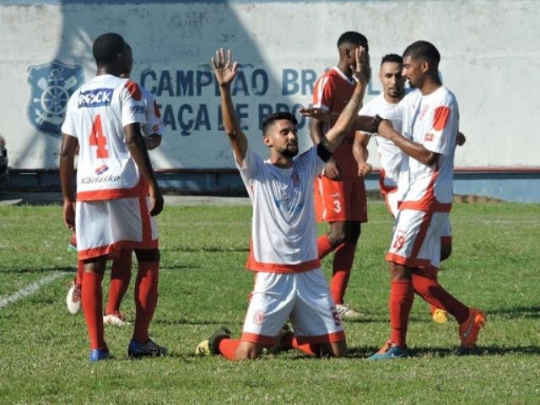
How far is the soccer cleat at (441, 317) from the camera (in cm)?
2214.8
